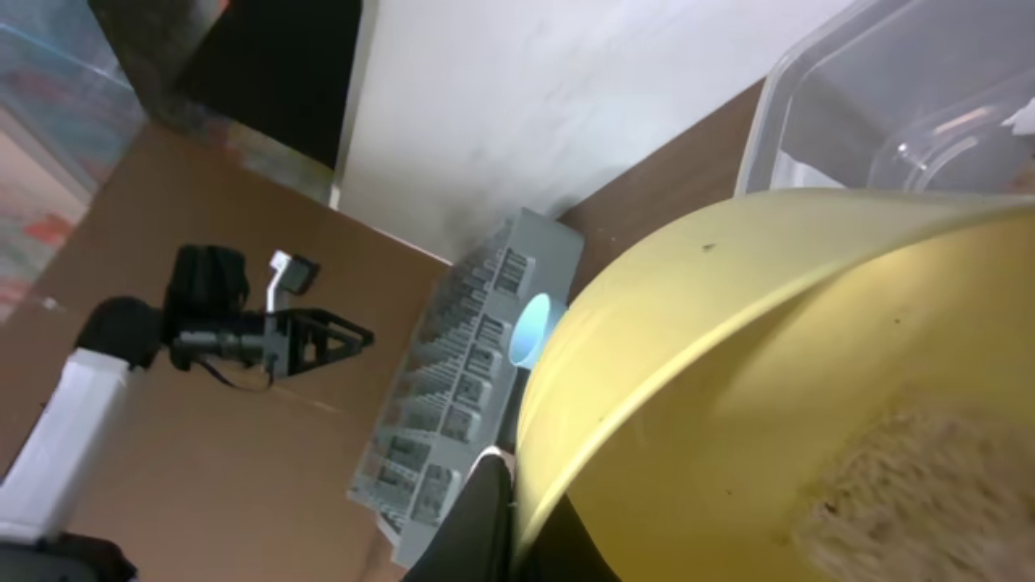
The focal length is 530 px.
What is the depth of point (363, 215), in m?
1.183
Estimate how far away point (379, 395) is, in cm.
115.3
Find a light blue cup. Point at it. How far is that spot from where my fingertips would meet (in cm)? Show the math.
Where the fingertips would meet: pixel (512, 482), depth ≈ 9.5 cm
Light blue cup: pixel (544, 309), depth ≈ 52.9 cm
Forward = object depth − fingertip depth = 52.9 − 9.5 = 43.4 cm
Right of the fingertips ≈ 3.1 cm
Down from the fingertips ≈ -1.5 cm
Straight-line distance = √(forward² + right² + down²) = √(43.4² + 3.1² + (-1.5)²) = 43.5 cm
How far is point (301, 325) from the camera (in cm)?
55.8
